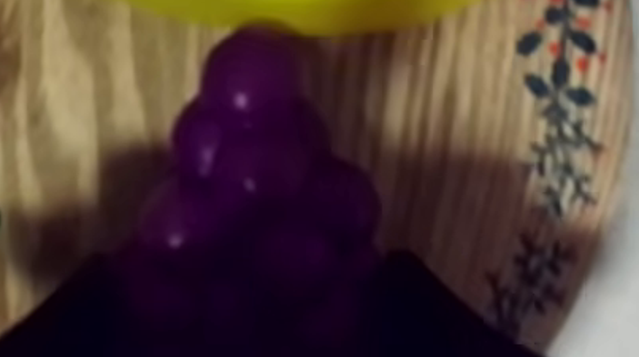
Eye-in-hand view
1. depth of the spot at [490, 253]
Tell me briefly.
From where the picture was taken, the spot at [490, 253] is about 14.8 cm away.
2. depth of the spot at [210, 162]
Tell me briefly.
From where the picture was taken, the spot at [210, 162] is about 10.4 cm away.
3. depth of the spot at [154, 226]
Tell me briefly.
From where the picture was taken, the spot at [154, 226] is about 10.6 cm away.
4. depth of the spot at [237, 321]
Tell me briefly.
From where the picture was taken, the spot at [237, 321] is about 10.5 cm away.
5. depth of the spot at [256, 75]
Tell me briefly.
From where the picture was taken, the spot at [256, 75] is about 10.2 cm away.
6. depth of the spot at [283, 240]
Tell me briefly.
From where the picture was taken, the spot at [283, 240] is about 10.3 cm away.
